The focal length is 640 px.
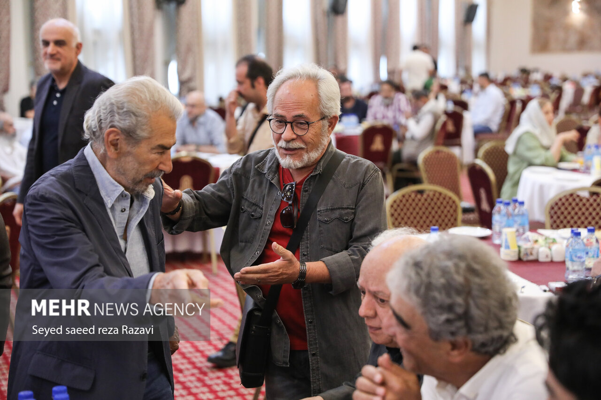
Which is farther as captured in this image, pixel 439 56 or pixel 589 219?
pixel 439 56

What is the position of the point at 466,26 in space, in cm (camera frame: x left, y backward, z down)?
(-528, -2030, -556)

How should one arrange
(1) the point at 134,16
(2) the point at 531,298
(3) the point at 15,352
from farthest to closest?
(1) the point at 134,16 > (2) the point at 531,298 > (3) the point at 15,352

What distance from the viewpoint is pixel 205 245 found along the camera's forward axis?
5.74m

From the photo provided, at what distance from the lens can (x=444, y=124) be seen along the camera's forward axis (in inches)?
317

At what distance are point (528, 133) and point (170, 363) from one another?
451 cm

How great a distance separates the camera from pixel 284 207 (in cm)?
207

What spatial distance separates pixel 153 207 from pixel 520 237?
2.00 meters

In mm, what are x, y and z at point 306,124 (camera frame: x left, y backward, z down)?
(-20, -2002, -238)

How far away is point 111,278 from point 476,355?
787 mm

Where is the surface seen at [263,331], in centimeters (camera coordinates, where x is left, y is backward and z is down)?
(12, -204, 42)

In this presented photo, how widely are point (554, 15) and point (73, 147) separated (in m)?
21.9

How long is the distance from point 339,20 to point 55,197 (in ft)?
48.1

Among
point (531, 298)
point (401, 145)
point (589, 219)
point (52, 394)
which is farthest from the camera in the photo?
point (401, 145)

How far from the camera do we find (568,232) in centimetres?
338

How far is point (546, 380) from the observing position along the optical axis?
992 millimetres

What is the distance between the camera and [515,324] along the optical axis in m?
1.30

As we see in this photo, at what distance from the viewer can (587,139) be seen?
6.54 meters

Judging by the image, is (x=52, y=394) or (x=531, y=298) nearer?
(x=52, y=394)

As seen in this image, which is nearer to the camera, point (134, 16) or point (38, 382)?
point (38, 382)

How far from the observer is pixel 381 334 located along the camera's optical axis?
5.17 feet

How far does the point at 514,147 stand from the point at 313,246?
160 inches

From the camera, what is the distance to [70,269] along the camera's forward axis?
4.71 ft
